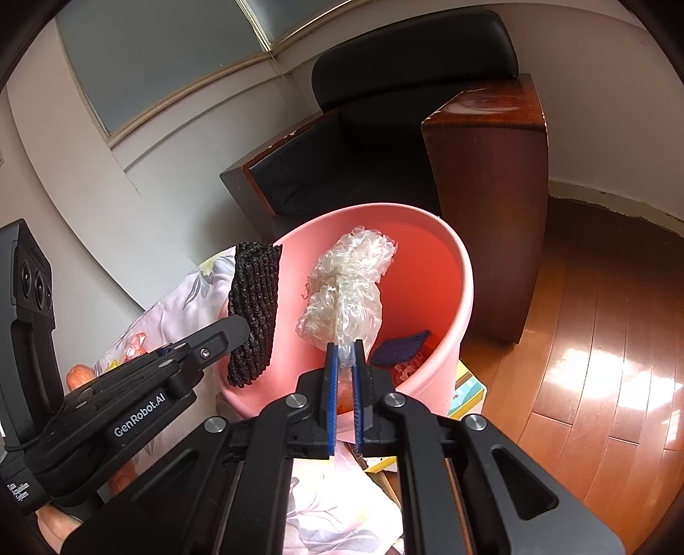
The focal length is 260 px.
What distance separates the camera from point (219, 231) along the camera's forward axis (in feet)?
3.848

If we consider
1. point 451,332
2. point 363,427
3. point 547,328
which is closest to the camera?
point 363,427

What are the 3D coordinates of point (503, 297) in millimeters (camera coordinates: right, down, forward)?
(327, 32, 465)

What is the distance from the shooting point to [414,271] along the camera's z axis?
0.273 m

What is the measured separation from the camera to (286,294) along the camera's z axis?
11.74 inches

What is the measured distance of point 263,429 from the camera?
65 mm

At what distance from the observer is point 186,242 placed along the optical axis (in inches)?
41.70

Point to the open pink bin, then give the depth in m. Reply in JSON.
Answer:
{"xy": [464, 282], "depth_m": 0.150}

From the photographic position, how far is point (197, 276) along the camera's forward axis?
381mm

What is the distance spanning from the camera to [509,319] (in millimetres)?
501

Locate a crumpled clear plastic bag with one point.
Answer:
[346,290]

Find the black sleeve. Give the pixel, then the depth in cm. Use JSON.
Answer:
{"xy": [255, 316], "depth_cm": 16.5}

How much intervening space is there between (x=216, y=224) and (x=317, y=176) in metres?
0.601

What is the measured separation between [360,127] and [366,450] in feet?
3.271

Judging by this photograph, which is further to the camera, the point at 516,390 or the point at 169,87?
the point at 169,87

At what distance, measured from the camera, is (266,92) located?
109.1cm

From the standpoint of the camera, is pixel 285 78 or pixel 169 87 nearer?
pixel 169 87

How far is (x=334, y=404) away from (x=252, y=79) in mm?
1471

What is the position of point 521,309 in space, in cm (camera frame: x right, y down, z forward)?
(37.1, 5.8, 45.6)

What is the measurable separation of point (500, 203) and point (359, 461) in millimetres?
419
